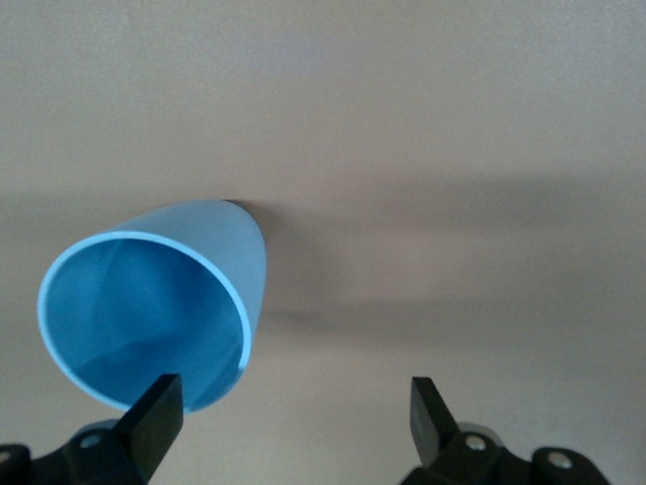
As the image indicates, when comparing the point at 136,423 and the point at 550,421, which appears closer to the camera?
the point at 136,423

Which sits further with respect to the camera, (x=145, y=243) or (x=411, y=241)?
(x=411, y=241)

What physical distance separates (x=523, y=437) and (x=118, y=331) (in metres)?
0.283

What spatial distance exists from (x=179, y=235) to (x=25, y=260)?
0.171 metres

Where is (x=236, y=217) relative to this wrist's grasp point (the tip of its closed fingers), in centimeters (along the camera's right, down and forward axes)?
(-3.6, -7.4, 4.1)

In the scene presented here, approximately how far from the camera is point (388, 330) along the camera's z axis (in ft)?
0.841

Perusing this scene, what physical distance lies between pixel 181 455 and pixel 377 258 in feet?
0.706

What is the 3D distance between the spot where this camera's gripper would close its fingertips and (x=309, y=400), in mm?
123

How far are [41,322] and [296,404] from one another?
0.593 feet

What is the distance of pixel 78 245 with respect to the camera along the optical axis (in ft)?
0.436

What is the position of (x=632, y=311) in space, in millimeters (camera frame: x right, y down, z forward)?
(198, 44, 250)

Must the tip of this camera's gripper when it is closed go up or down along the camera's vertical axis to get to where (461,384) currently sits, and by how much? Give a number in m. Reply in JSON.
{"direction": "down", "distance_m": 0.038}

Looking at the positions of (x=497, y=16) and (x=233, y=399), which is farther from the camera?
(x=233, y=399)

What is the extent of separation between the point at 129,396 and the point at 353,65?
187 millimetres

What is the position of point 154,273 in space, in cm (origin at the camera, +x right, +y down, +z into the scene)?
(-9.4, 1.6, 21.4)

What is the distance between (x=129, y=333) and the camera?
0.181m

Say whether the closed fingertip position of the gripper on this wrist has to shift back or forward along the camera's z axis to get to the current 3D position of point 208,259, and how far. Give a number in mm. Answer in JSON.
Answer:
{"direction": "back", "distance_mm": 26}

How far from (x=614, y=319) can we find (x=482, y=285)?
0.303 ft

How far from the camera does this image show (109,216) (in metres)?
0.233

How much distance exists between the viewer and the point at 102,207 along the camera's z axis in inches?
9.09

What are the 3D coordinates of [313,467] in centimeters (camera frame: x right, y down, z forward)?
(-0.9, 17.1, 29.7)

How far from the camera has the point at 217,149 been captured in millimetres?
219

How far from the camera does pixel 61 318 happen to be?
0.491ft

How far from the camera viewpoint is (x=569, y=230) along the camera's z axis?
0.232 metres

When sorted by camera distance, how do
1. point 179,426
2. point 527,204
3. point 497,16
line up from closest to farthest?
point 179,426 < point 497,16 < point 527,204

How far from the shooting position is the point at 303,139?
21.6 centimetres

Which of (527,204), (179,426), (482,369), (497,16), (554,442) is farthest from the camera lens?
(554,442)
